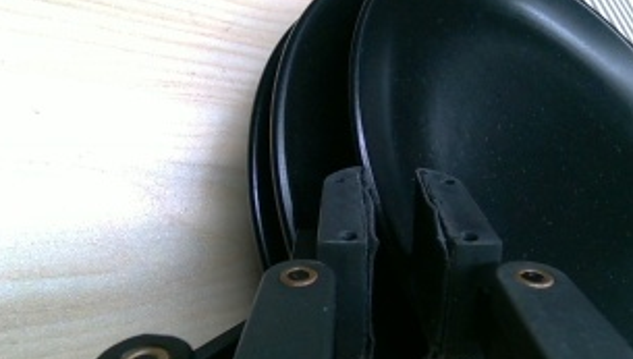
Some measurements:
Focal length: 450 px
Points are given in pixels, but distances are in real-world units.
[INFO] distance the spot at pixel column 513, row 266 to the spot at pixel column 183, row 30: 14 cm
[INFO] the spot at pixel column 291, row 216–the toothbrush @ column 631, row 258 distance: toothbrush not visible
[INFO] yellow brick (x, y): not in the image
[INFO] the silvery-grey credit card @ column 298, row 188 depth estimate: not in frame
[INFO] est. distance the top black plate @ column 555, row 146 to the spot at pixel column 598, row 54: 7 cm
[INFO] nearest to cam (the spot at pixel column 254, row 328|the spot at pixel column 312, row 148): the spot at pixel column 254, row 328
